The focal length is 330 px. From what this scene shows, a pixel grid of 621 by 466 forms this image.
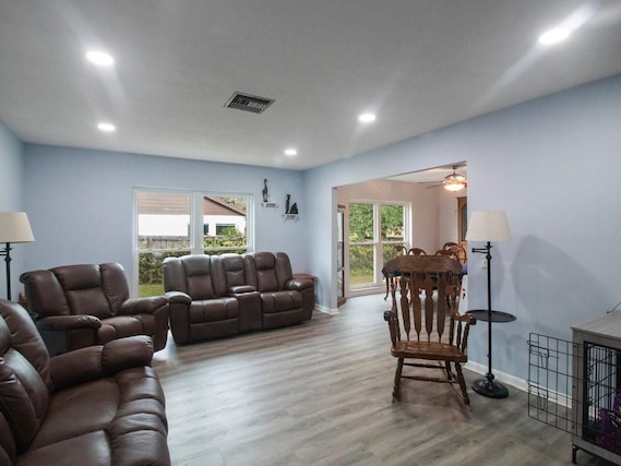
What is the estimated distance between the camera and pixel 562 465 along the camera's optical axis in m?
1.99

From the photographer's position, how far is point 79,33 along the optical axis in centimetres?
183

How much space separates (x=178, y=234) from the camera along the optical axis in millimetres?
5205

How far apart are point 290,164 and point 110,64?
3555 mm

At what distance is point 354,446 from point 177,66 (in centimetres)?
279

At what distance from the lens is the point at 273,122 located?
3421 mm

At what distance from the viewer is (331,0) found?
1.59 m

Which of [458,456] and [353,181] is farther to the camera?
[353,181]

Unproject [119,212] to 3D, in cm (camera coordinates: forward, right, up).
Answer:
(466, -272, 29)

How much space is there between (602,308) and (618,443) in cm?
94

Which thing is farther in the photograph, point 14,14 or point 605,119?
point 605,119

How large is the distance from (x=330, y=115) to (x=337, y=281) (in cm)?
337

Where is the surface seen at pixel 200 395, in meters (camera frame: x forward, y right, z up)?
(2.82, -0.95, -1.40)

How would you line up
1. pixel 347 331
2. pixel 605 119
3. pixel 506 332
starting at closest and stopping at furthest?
pixel 605 119 < pixel 506 332 < pixel 347 331

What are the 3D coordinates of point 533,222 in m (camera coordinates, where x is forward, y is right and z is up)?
(2.85, 1.90, 0.09)

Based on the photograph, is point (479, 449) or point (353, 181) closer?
point (479, 449)

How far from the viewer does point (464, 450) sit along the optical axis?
212 centimetres

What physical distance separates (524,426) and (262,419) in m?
1.89

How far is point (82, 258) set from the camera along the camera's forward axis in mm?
4431

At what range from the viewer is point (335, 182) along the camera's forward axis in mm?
5345

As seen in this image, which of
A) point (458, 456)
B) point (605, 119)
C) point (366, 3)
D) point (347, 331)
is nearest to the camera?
point (366, 3)

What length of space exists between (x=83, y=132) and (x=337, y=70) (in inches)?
122

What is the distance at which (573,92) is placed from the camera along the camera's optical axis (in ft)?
8.52
